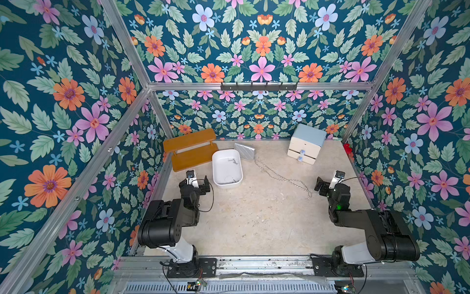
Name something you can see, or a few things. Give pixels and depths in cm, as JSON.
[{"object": "white plastic storage tray", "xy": [226, 164], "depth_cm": 110.1}, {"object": "small white drawer cabinet", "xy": [306, 142], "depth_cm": 99.5}, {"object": "orange wooden two-tier shelf", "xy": [194, 148], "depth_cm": 117.1}]
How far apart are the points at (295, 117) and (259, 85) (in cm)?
31.9
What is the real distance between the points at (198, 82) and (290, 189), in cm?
76.5
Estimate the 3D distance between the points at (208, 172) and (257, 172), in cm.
28.8
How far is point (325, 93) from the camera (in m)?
1.01
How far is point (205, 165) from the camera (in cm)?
109.3
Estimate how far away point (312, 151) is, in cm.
100.4
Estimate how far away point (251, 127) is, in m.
1.19
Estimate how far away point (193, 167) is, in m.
1.08
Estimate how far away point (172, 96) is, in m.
1.01
